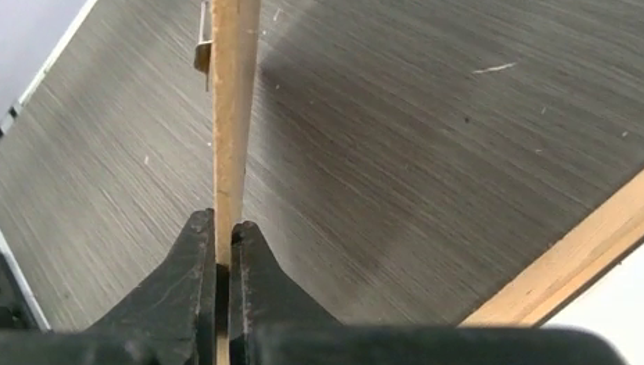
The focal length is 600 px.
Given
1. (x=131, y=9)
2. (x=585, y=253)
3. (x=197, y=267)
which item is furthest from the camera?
(x=131, y=9)

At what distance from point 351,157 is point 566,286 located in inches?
6.03

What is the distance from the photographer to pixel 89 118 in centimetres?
56.8

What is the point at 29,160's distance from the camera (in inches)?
23.55

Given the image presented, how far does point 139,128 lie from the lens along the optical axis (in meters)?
0.526

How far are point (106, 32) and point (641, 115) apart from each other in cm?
48.4

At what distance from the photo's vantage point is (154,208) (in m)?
0.487

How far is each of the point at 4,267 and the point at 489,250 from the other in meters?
0.456

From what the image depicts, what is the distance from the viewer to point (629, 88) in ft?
1.132

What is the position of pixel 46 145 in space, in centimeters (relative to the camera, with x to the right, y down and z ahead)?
(-28.7, -3.9, 59.1)

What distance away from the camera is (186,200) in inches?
18.65

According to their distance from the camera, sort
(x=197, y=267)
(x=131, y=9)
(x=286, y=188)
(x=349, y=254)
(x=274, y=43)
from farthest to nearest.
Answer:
(x=131, y=9) → (x=274, y=43) → (x=286, y=188) → (x=349, y=254) → (x=197, y=267)

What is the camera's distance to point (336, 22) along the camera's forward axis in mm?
454

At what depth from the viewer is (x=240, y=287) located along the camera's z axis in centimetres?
9.7

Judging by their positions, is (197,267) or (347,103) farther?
(347,103)

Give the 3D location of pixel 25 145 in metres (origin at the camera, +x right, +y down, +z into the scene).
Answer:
(-0.320, -0.040, 0.610)

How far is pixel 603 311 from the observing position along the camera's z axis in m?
0.319

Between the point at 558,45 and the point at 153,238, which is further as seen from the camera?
the point at 153,238

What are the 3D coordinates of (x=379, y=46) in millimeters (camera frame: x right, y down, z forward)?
(39, -96, 429)

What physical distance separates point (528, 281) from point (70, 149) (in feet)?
1.432

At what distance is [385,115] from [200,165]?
0.157m

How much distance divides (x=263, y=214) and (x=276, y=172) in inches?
1.26
